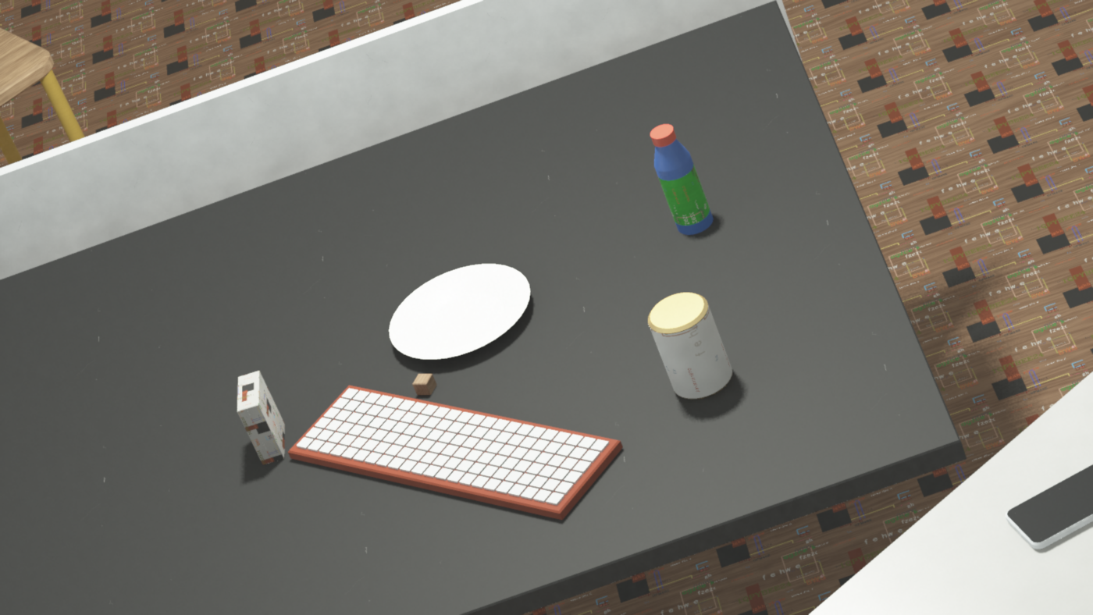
What's the depth of the bottle located at (680, 182) in this frame? Measure in centimeters. 409 cm
What distance is point (885, 127) from the camera at? Measure in centimeters. 561 cm
How far is the box located at (261, 417) located from the cube located at (425, 384)? Measure in centimeters. 21 cm
Estimate how far from the lens the cube located at (425, 384) is. Measure in centimeters. 403 cm
Report the depth value at point (462, 461). Measure in centimeters. 388 cm
Estimate the camera's range to the box located at (261, 417). Measure in centimeters. 400 cm
